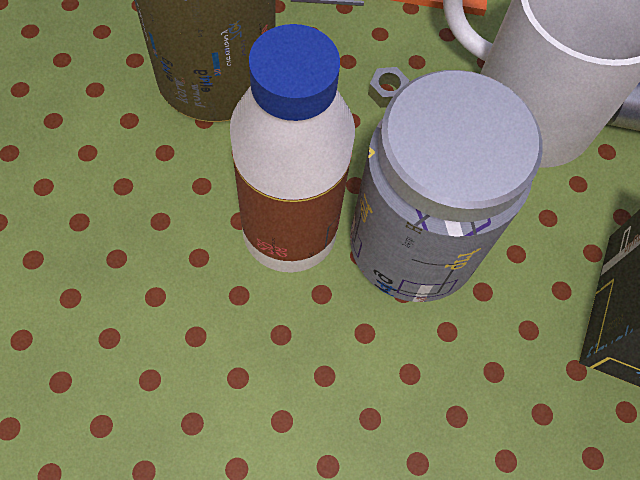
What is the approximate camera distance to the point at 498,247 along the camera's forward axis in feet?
1.14

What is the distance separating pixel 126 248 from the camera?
33.5cm

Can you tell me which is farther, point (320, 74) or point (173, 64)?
point (173, 64)

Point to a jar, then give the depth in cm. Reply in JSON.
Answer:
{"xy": [442, 182], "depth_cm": 24.0}

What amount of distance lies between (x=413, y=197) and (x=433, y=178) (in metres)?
0.01

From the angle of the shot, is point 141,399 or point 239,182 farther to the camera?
point 141,399

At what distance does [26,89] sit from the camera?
36.9 centimetres

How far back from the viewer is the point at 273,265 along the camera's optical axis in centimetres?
33.0

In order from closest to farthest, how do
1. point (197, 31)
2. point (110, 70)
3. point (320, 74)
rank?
point (320, 74), point (197, 31), point (110, 70)

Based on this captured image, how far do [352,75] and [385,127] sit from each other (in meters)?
0.14

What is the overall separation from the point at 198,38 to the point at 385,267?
0.13m

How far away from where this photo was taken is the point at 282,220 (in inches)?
11.02

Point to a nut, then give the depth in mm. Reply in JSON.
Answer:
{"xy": [386, 78], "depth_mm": 378}

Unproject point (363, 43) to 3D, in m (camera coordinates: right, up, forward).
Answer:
(0.025, 0.114, 0.394)

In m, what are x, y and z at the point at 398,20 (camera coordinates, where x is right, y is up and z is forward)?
(0.047, 0.130, 0.402)

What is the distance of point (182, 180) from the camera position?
0.35m

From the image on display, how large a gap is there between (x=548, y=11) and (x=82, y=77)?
253 mm

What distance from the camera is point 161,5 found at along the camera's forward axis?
0.29 metres

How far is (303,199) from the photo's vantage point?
263 millimetres
